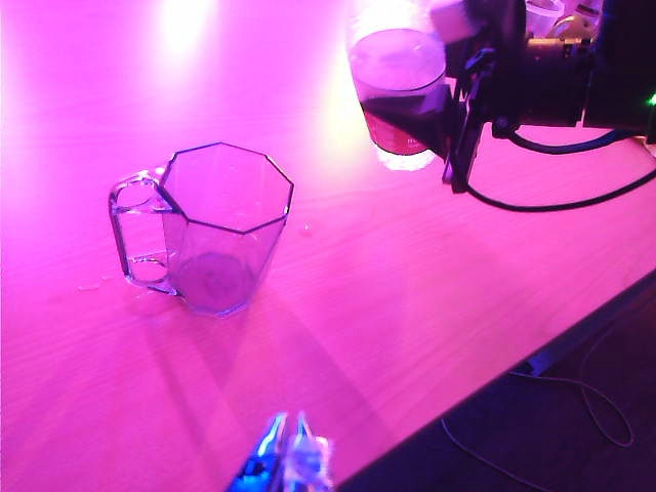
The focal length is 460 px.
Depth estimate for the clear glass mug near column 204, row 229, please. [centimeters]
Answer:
26.5
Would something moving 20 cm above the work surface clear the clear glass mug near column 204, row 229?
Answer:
Yes.
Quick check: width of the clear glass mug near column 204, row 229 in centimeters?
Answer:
10.0
